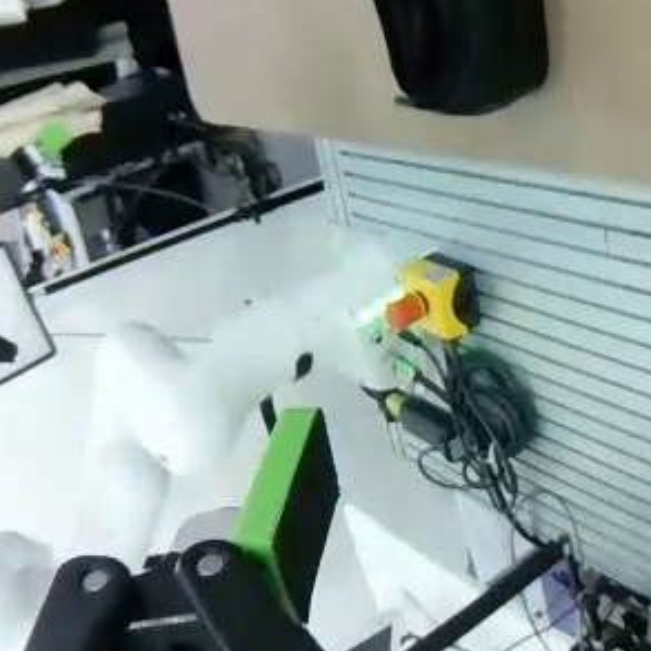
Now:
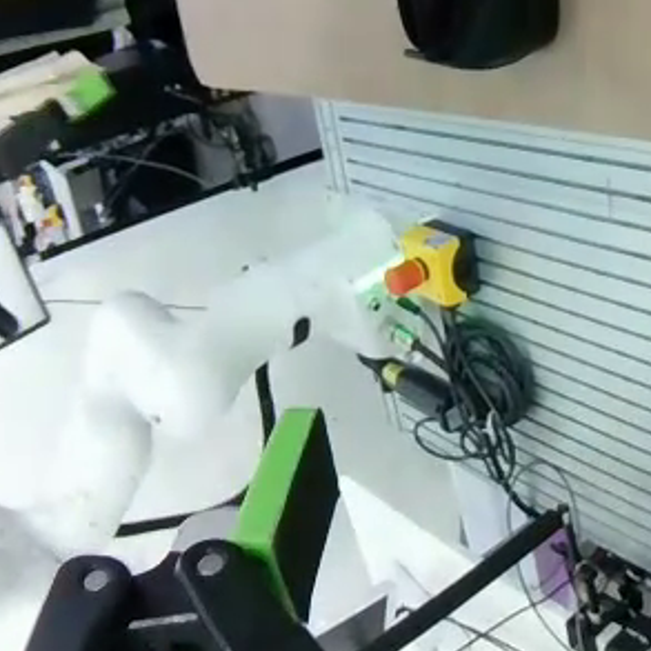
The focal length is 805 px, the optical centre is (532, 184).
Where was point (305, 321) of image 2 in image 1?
[308, 356]
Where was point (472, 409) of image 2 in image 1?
[474, 440]
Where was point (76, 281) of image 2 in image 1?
[81, 313]
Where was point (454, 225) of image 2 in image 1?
[454, 259]
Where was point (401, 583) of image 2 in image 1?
[407, 611]
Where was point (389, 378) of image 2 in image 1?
[393, 408]
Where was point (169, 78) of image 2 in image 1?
[174, 106]
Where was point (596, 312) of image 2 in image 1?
[595, 345]
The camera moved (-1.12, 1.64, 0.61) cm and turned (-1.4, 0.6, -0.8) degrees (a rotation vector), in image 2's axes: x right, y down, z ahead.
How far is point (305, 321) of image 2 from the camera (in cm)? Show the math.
Match in image 1: (308, 356)
Lens distortion: too large to triangulate
Estimated depth ~ 96.0 cm
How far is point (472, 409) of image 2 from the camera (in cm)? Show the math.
Match in image 1: (474, 440)
Lens distortion: too large to triangulate
Estimated depth ~ 102.0 cm
